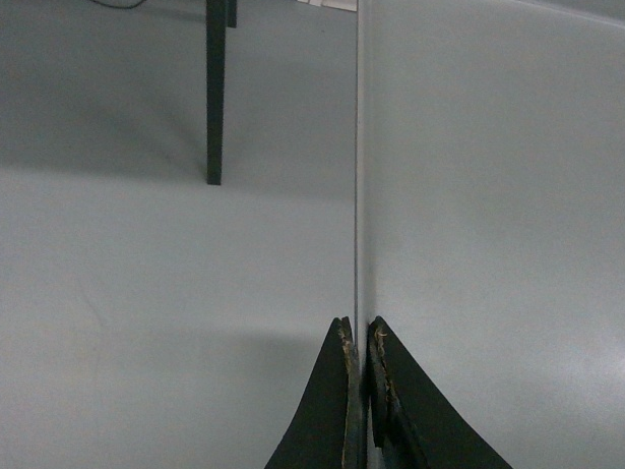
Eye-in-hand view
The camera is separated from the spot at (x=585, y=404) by 11.2cm.
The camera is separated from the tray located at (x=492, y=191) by 13.5cm.
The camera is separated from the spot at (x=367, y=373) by 9.2cm.
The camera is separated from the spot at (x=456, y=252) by 12.1cm.
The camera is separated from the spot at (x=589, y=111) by 16.3cm.
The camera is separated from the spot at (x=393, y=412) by 7.5cm.
